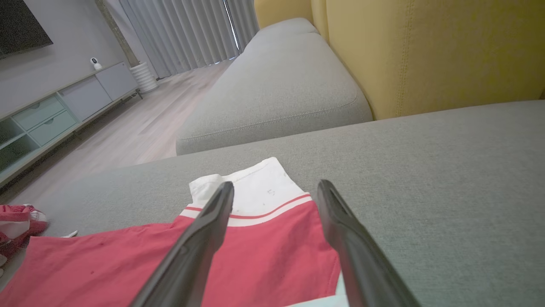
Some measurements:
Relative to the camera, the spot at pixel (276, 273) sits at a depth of 17.3 centimetres.
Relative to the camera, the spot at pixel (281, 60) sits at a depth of 83.9 centimetres.
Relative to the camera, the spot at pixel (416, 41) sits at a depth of 35.5 centimetres.
